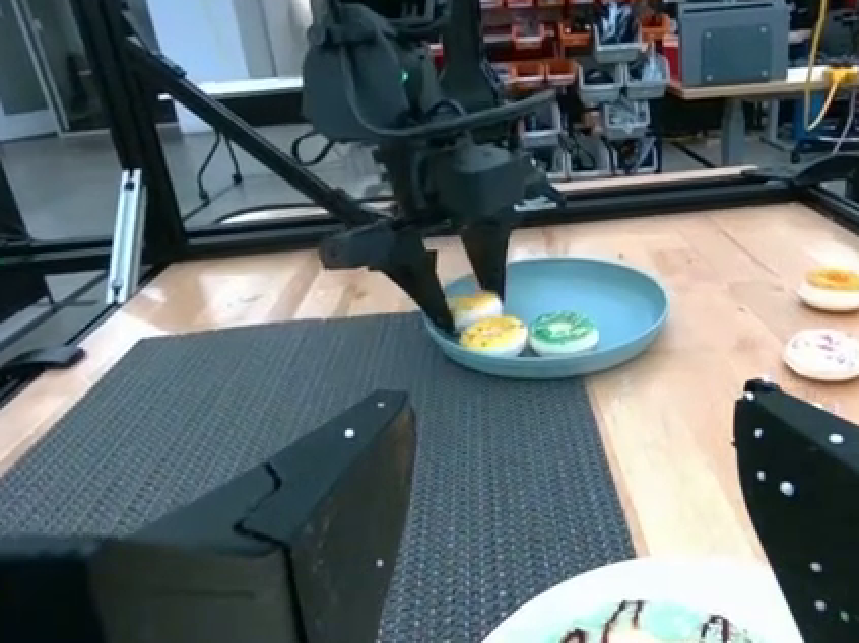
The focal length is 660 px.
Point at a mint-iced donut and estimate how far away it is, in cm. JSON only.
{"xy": [563, 331], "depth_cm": 45.9}
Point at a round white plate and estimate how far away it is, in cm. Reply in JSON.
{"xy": [725, 587], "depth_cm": 24.8}
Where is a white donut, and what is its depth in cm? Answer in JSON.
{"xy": [825, 358], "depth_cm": 40.7}
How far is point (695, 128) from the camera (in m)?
2.570
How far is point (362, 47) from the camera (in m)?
0.361
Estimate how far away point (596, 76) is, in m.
2.410
